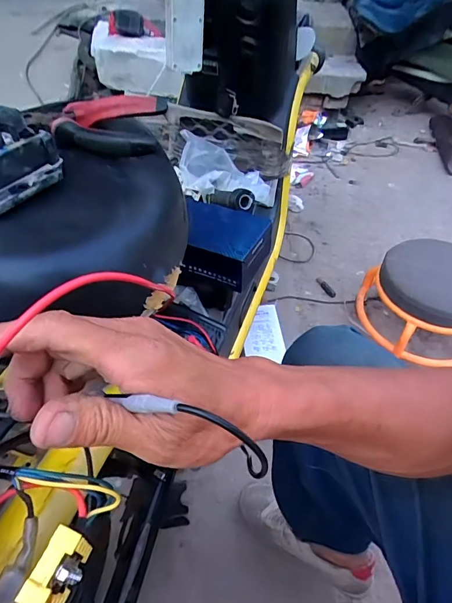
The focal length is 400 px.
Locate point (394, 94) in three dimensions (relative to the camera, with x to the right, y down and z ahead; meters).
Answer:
(0.855, -1.046, 2.049)

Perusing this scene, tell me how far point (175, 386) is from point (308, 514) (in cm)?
55.6

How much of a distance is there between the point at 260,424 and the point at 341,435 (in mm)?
78

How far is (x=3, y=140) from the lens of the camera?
0.265 m

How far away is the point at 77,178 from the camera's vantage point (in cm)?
30.0

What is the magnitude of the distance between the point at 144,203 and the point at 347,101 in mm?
1793

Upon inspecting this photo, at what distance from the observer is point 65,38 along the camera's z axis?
1.548 m

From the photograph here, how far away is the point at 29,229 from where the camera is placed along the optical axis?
10.03 inches

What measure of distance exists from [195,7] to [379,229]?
0.965 metres

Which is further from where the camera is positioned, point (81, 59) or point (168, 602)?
point (81, 59)

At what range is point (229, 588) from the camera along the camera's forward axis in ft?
2.357

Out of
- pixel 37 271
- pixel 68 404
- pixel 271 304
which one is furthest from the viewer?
pixel 271 304

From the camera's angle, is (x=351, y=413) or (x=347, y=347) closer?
(x=351, y=413)

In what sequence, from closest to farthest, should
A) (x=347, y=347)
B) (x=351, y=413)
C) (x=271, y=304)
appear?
1. (x=351, y=413)
2. (x=347, y=347)
3. (x=271, y=304)

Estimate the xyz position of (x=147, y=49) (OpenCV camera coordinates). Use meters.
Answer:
(-0.264, -0.845, 1.354)

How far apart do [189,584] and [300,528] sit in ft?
0.797

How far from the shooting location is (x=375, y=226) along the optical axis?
1.388 meters

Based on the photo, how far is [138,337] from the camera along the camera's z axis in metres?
0.208

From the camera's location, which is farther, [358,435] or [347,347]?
[347,347]

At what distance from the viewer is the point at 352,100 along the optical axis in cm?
183.9

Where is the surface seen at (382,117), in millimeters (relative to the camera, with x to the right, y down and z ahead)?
(774, -912, 2000)

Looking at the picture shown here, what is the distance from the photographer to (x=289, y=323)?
1.083 metres

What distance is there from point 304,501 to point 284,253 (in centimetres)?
79.4
